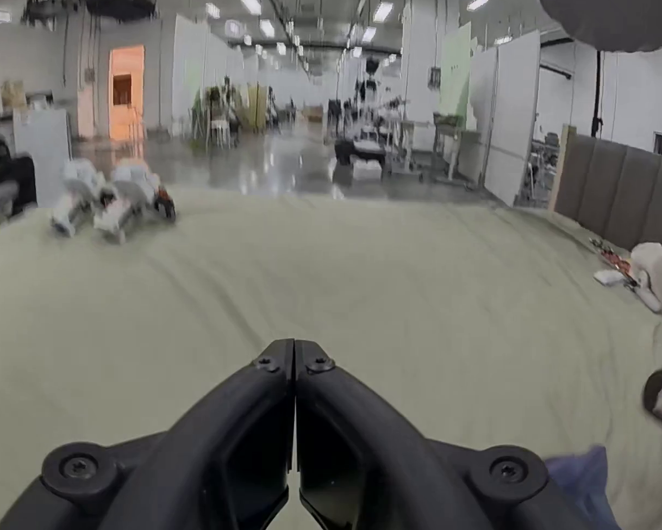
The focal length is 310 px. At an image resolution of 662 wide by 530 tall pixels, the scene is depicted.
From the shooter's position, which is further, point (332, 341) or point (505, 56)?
point (505, 56)

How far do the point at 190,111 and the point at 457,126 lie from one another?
5.557 m

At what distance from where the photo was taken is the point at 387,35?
228.62 inches

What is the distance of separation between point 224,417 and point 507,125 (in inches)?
138.38

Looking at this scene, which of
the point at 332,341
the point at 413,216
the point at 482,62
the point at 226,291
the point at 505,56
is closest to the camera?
the point at 332,341

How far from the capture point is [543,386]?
0.352 meters

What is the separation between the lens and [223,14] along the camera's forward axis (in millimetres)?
5385

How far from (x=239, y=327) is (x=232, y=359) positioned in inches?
2.52

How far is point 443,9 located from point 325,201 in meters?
6.107

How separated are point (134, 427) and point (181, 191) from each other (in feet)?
2.901

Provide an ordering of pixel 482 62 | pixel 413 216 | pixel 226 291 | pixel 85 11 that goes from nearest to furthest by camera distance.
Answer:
pixel 226 291, pixel 413 216, pixel 482 62, pixel 85 11

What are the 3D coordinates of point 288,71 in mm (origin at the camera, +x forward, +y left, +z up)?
(6114, 911, 4450)

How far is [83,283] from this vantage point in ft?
1.397

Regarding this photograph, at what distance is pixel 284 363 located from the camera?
0.095 meters

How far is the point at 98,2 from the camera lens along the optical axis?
3.261 m

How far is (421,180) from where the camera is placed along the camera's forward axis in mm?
3740

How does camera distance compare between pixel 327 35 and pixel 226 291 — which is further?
pixel 327 35

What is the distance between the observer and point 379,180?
11.551ft

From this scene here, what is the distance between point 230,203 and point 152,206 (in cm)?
25.3

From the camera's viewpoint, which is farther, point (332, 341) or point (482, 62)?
point (482, 62)

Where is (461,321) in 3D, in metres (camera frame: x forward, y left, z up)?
(0.483, -0.214, -0.098)

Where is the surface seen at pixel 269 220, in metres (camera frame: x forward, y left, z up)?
(0.808, 0.164, 0.119)

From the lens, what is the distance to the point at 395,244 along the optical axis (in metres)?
0.738
